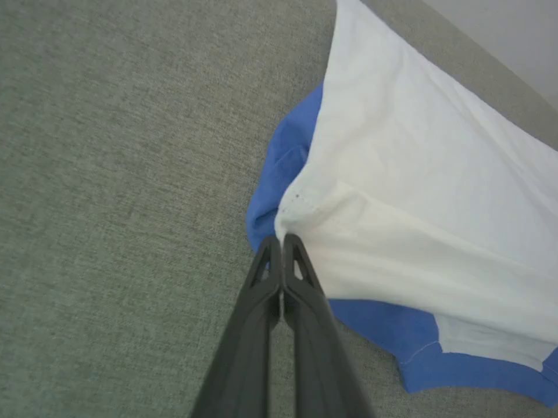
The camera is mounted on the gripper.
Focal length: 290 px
3D distance between the surface at [389, 363] and the garment at [445, 191] (cm): 10.9
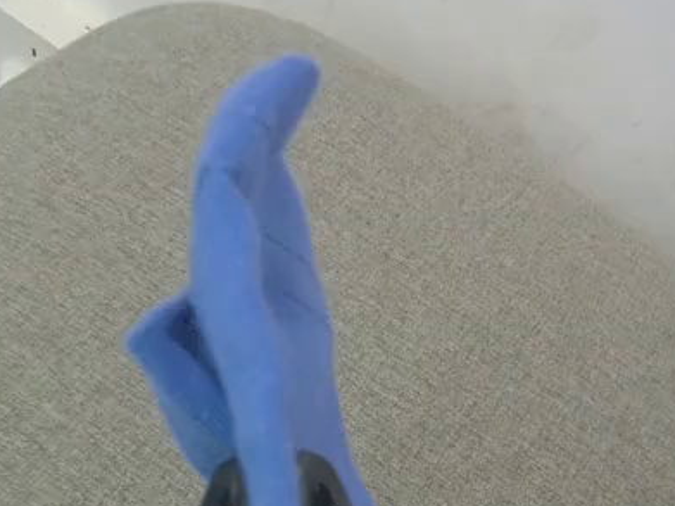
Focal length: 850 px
3D distance between the surface at [190, 73] and the surface at [384, 166] (cm): 9.6
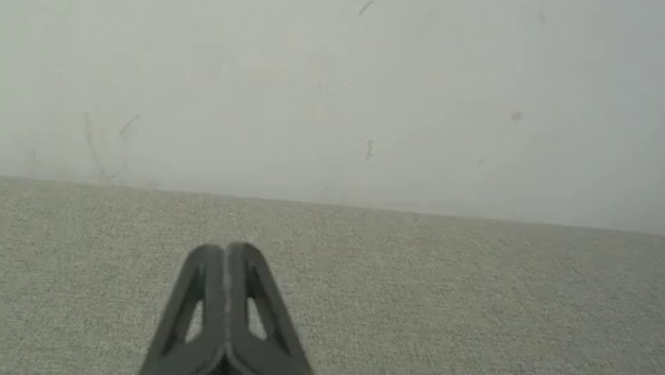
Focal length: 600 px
3D distance between the surface at [97, 151] and the surface at [189, 0] (cm): 17.2
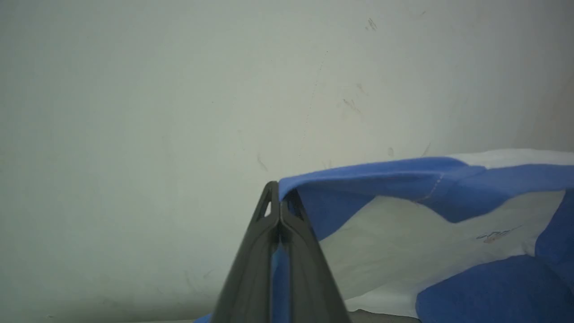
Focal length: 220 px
3D distance between the pale scuffed wall at [179, 89] and the surface at [371, 136] (cm): 26.2
